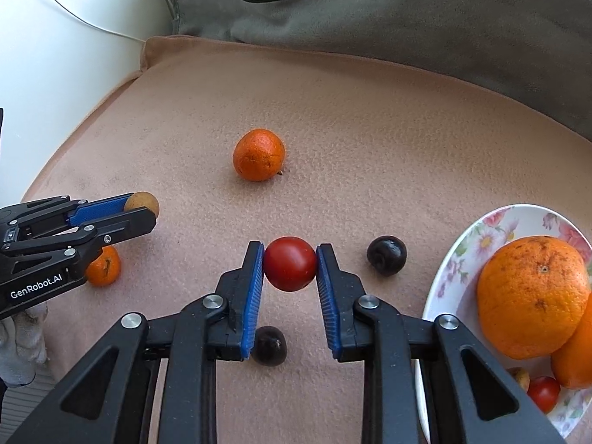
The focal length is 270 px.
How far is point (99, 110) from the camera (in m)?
0.336
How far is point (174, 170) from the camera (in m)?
0.235
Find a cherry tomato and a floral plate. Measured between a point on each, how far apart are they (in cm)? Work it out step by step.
Cherry tomato: pixel (288, 258), depth ~ 10.8 cm
Floral plate: pixel (453, 292), depth ~ 11.7 cm
Gap in the image plane ~ 9.4 cm
Depth gap = 11.7 - 10.8 = 0.9 cm
Straight-line distance = sqrt(gap in the image plane**2 + depth gap**2) = sqrt(9.4**2 + 0.9**2) = 9.4 cm
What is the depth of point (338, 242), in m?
0.171
